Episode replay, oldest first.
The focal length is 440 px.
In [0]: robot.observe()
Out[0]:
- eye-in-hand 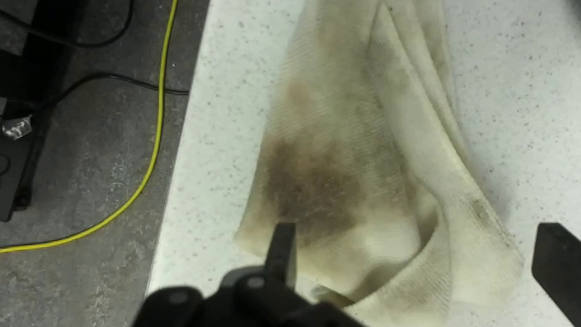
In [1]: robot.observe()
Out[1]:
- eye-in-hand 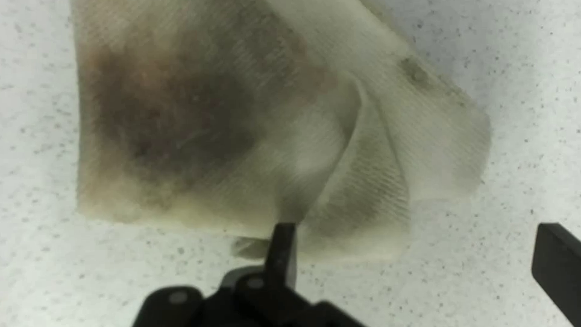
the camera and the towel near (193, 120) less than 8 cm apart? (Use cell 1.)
Nope.

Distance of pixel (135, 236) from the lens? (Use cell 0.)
It's roughly 109.8 cm from the lens.

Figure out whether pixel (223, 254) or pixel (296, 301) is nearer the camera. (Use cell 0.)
Should be pixel (296, 301).

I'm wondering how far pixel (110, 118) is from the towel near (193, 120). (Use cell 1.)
I get 2.7 cm.

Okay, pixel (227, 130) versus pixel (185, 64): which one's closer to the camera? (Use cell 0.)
Pixel (227, 130), by the look of it.

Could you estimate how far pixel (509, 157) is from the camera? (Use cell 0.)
Looks like 27.0 cm.

